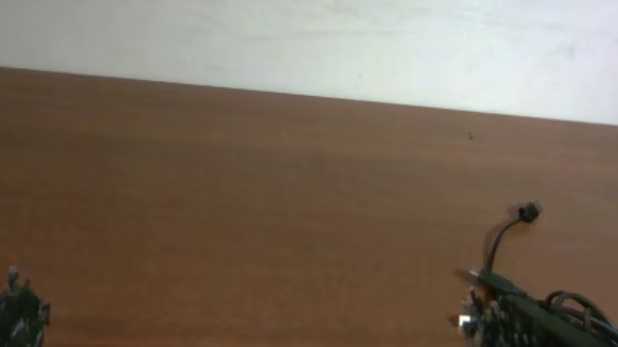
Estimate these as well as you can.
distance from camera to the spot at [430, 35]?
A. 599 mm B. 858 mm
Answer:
A
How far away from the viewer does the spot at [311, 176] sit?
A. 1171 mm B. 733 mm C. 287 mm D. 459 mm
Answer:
D
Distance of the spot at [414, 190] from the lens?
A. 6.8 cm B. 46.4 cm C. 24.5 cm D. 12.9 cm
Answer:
B
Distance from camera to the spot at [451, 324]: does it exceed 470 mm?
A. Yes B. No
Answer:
B
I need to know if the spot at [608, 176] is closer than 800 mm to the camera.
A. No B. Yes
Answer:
B
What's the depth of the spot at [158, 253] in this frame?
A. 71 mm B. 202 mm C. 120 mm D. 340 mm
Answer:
D
